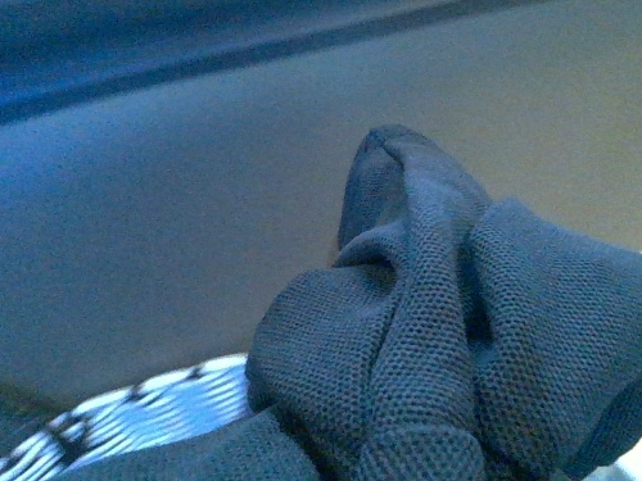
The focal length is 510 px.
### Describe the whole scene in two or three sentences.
A crumpled, dark blue-grey piece of textured fabric fills the lower part of the view, bunched up into folds. Behind it is a blurry, plain surface that shifts from bluish grey to beige, with a darker blue band along the top. At the lower left, part of a blurry white and dark patterned item is visible.

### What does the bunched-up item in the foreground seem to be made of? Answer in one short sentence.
It seems to be made of a textured knit or woven fabric.

### Say whether the spot at pixel 507,210 sits closer to the lens than the spot at pixel 524,409 does. Yes or no?
no

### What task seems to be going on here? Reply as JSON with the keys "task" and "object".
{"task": "picking up or handling fabric", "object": "dark blue-grey textured cloth"}

### Tell me the distance from the viewpoint to the clothes seen at 459,346.
It's 65 millimeters away.

